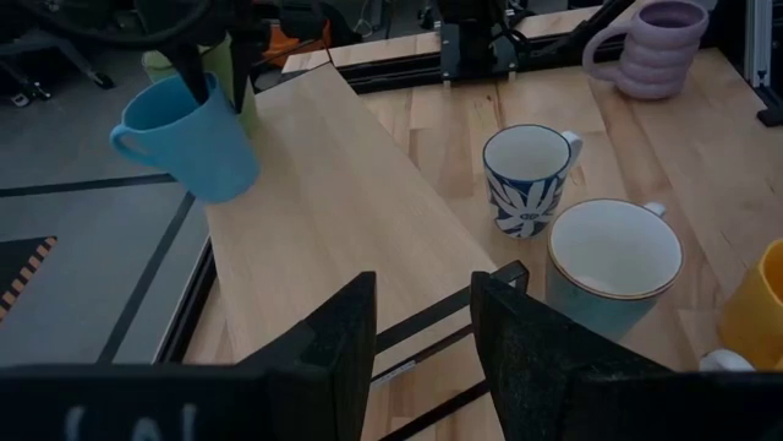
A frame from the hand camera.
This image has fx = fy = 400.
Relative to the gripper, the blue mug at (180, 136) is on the left.
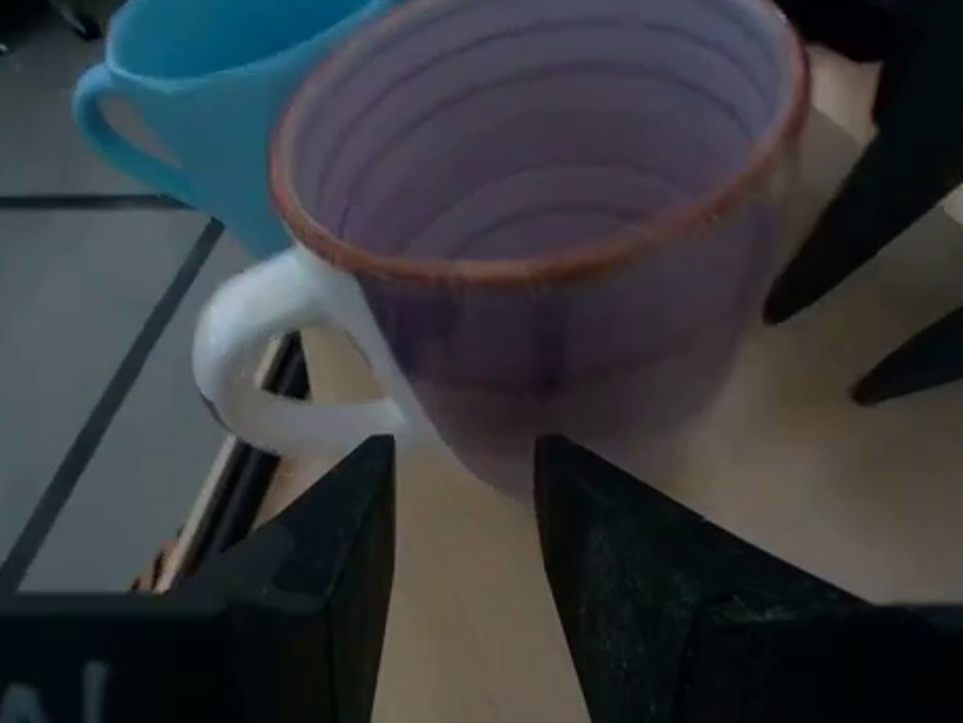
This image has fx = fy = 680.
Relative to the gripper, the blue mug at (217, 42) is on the left.
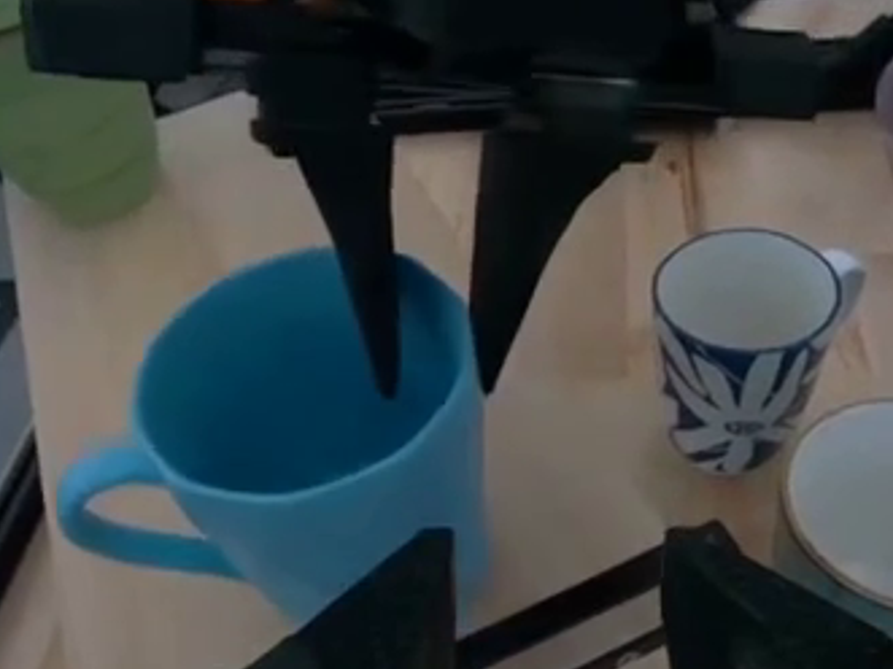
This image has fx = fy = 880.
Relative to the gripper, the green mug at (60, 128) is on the left.
